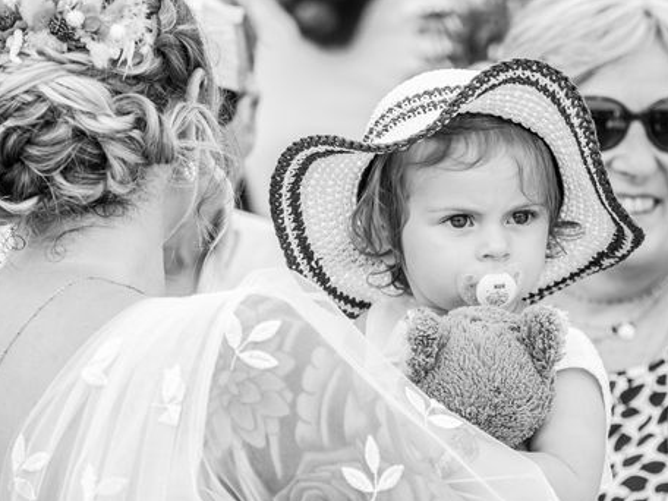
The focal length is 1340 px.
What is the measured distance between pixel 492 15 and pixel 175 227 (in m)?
2.52

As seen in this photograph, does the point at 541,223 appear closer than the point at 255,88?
Yes

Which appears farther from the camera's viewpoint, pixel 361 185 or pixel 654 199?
pixel 654 199

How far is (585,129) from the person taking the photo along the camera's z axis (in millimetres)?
2195

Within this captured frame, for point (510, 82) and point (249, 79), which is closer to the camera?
point (510, 82)

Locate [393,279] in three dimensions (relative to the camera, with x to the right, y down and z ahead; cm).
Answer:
(11, 5, 236)

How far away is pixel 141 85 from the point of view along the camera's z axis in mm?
1802

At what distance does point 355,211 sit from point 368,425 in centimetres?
76

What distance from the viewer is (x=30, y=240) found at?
6.13 ft

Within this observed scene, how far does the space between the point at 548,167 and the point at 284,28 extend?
2.93 metres

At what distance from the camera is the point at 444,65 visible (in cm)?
425

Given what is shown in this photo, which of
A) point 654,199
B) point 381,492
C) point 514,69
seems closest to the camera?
point 381,492

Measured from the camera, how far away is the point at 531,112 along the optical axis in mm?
2168

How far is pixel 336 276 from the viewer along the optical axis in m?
2.39

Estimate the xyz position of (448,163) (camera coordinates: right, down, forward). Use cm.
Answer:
(19, -14, 217)

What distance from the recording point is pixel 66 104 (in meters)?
1.73

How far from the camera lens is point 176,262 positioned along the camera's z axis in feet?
9.03

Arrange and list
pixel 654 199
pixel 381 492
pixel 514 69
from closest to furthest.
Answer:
pixel 381 492 → pixel 514 69 → pixel 654 199

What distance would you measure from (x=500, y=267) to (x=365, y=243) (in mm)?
309

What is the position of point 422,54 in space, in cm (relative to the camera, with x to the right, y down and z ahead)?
(30, -67, 460)

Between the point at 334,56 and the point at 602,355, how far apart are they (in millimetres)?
2306

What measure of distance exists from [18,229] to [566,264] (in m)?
1.01

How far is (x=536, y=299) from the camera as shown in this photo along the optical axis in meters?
2.43
